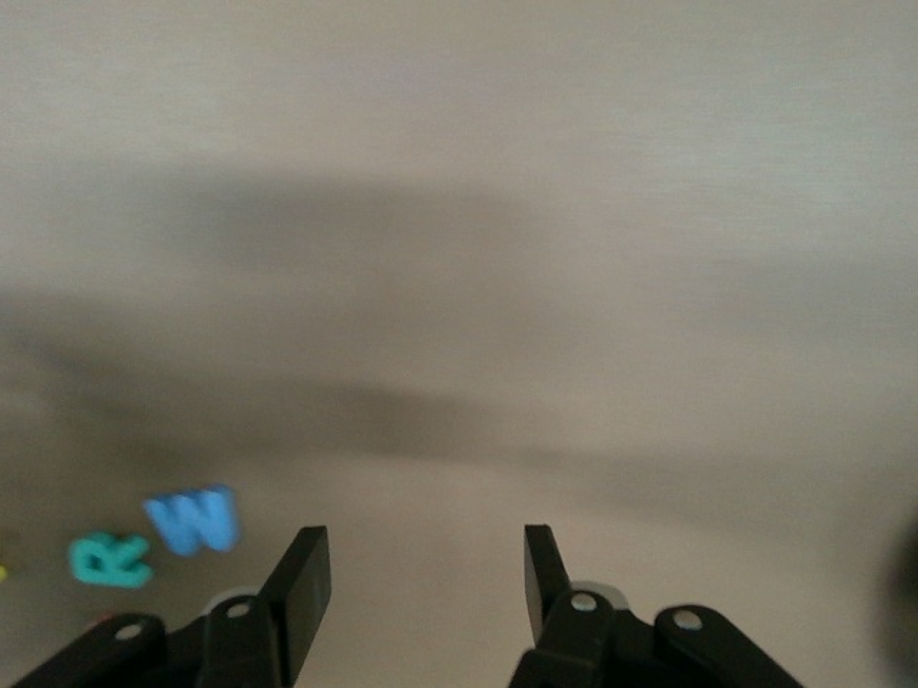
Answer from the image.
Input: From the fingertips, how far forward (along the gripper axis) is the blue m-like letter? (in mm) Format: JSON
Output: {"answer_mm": 95}
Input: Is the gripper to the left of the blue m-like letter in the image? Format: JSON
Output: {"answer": false}
